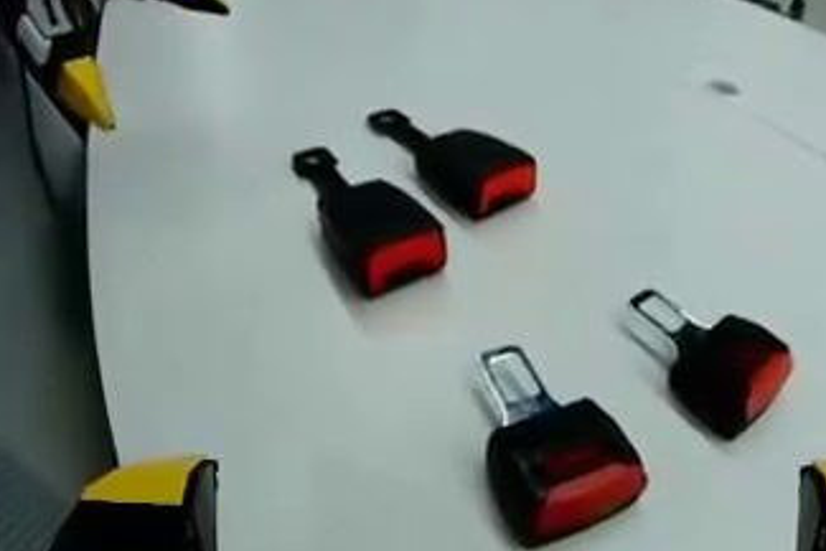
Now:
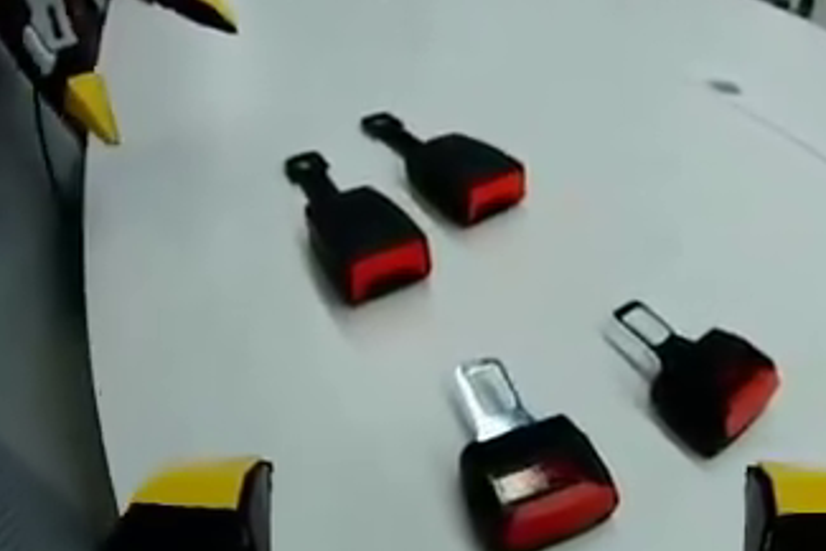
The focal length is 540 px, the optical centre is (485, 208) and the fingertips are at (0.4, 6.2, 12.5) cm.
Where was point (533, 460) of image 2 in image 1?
[562, 445]
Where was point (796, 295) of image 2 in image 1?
[801, 286]
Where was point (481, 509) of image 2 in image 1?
[510, 495]
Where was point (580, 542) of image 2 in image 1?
[609, 526]
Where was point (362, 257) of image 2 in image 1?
[378, 249]
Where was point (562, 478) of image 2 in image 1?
[592, 462]
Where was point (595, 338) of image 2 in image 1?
[611, 327]
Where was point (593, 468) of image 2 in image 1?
[621, 451]
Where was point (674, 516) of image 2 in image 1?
[699, 499]
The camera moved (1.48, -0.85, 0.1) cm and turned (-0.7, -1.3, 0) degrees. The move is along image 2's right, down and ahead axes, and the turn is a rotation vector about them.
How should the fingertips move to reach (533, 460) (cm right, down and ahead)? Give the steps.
In image 1: (562, 445)
Lens distortion: noticeable, but triangulation still works here
Corrected for the turn = (562, 445) rotated by (0.7, 1.3, 0) degrees = (574, 438)
Disparity in x = 574 − 533 = 41 px
Pixels from centre = 574 − 485 = 89 px
Depth = (focal length × move right − pixels from centre × move ahead) / disparity = (540 × 1.48 − 89 × 0.1) / 41 = (799.2 − 8.9) / 41 = 790.3 / 41 = 19.3 cm
Right of the camera ≈ 1.9 cm
Down from the camera ≈ 9.8 cm
Offset = (right, down, depth) − fingertips = (1.9, 9.8, 19.3) − (0.4, 6.2, 12.5) = (1.5, 3.6, 6.8) cm
Between the fingers? no
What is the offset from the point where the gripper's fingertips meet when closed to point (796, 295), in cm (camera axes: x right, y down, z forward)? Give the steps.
In image 1: (801, 286)
Lens distortion: too large to triangulate
Estimated depth ≈ 30.0 cm
Right of the camera ≈ 19.8 cm
Down from the camera ≈ 5.6 cm
Offset = (right, down, depth) − fingertips = (19.8, 5.6, 30.0) − (0.4, 6.2, 12.5) = (19.4, -0.6, 17.5) cm
Between the fingers? no
